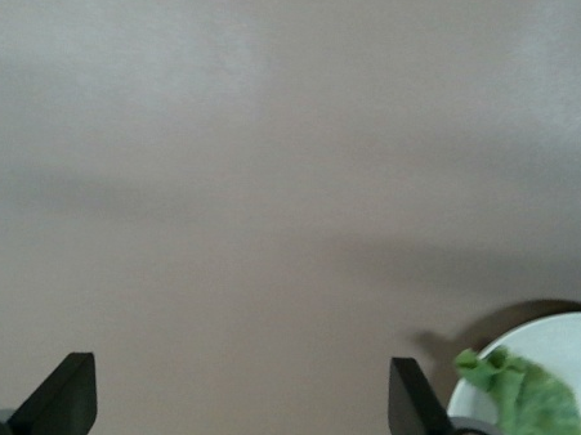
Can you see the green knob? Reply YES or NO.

NO

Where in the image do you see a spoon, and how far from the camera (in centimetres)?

Not found

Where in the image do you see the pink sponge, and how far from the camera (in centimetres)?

Not found

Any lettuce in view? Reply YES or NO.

YES

